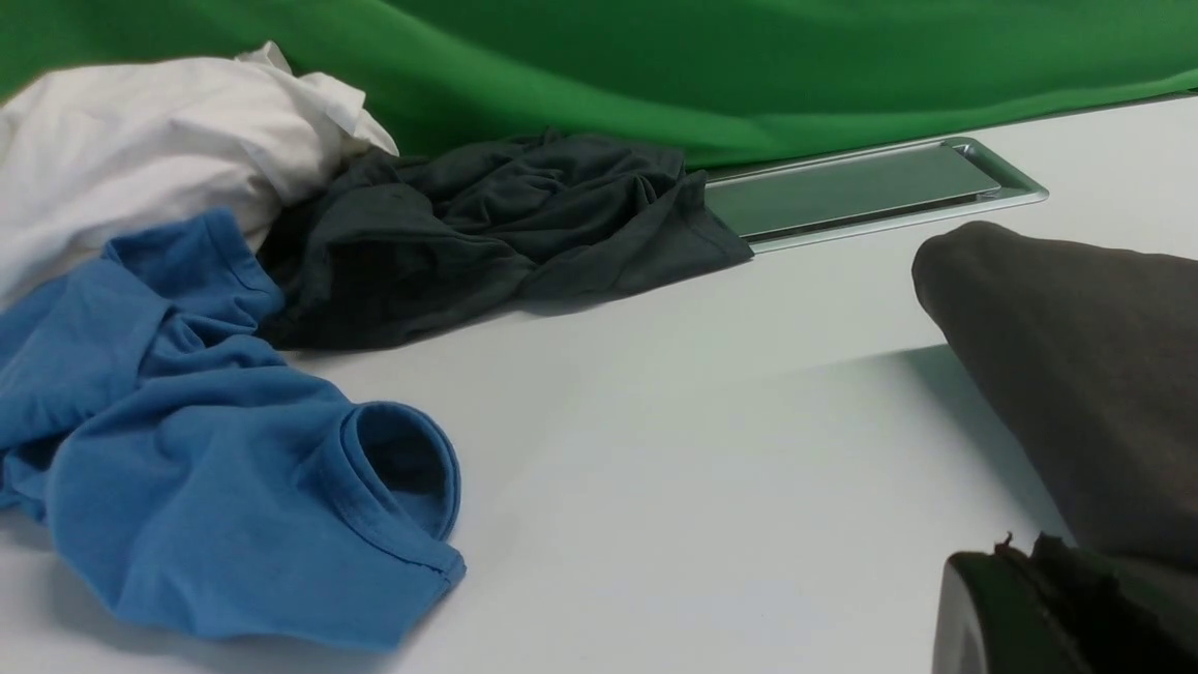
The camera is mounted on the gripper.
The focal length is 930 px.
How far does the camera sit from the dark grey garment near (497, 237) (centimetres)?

51.0 centimetres from the camera.

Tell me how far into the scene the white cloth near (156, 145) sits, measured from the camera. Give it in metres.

The white cloth near (156, 145) sits about 0.464 metres away.

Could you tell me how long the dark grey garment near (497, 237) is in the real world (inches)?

That's around 9.6 inches.

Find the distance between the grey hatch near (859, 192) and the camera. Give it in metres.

That's 0.590 metres.

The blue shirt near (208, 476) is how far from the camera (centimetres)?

The blue shirt near (208, 476) sits about 34.6 centimetres away.

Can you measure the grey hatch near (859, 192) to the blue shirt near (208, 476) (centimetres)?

roughly 41.0 centimetres

